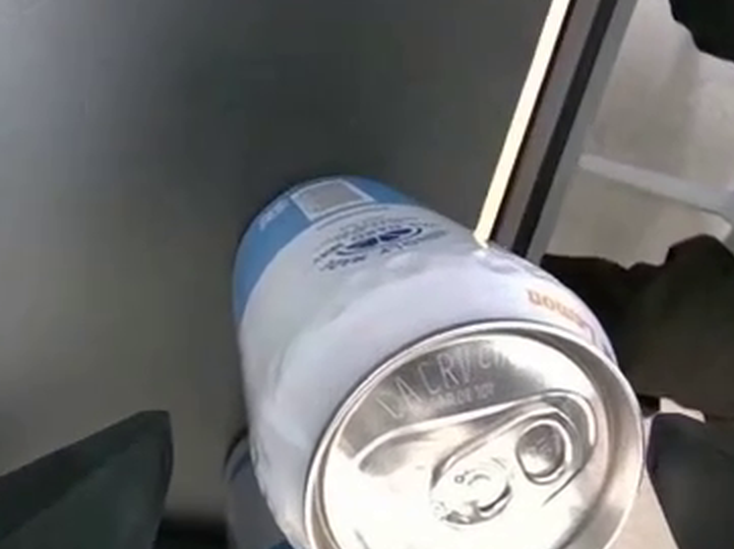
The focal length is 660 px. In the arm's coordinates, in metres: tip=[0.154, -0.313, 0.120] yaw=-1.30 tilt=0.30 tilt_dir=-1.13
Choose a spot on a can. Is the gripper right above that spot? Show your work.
Can: at (444, 409)
Spot straight below the gripper: (408, 441)
Error right in the image ~ 0.002 m
Error up in the image ~ 0.010 m
Image right, in the arm's axes = (cos(yaw), sin(yaw)) = (cos(-1.30), sin(-1.30)) = (0.267, -0.964)
Image up, in the arm's axes = (-sin(yaw), cos(yaw)) = (0.964, 0.267)
Move = error right * image right + error up * image up = 0.002 * (0.267, -0.964) + 0.010 * (0.964, 0.267) = (0.010, 0.001) m
New position = tip + move = (0.154, -0.313) + (0.010, 0.001) = (0.164, -0.312) m
Length of the move = sqrt(0.010**2 + 0.001**2) = 0.010 m
Lined up (within 0.02 m)? 0.010 < 0.02, so yes
